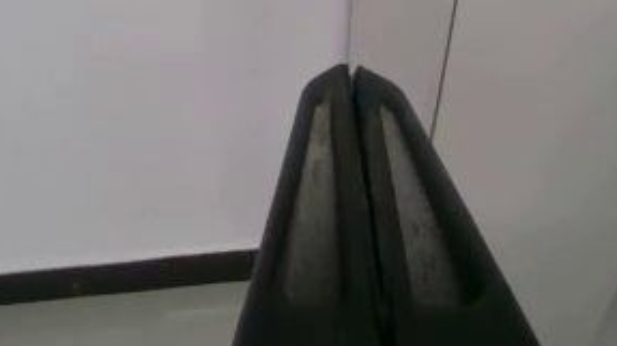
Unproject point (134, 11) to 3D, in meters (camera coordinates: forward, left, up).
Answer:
(0.826, 0.209, 0.195)

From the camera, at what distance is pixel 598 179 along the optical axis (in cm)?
71.0

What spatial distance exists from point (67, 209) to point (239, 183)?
0.838 ft

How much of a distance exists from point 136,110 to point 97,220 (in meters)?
0.219

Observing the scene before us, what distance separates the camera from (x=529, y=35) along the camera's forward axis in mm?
547

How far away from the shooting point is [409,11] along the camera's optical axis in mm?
608

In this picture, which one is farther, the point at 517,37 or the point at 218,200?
the point at 218,200

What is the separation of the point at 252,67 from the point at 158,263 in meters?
0.397

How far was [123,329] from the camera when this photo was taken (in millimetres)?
1135

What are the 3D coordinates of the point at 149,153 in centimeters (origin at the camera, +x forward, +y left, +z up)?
(98.3, 22.4, 2.9)

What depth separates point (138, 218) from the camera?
3.500 ft

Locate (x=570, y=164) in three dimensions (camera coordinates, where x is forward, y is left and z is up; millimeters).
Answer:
(680, -252, 9)

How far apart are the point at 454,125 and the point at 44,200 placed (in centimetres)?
65.5

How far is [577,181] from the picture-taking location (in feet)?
2.307

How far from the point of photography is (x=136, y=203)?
104.5 centimetres

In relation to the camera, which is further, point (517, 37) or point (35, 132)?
point (35, 132)

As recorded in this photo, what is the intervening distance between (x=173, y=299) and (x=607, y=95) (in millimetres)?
783

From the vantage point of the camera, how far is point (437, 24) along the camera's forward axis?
0.534 metres

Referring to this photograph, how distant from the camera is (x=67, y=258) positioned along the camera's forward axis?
1.104 meters

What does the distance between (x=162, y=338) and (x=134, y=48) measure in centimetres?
49.8
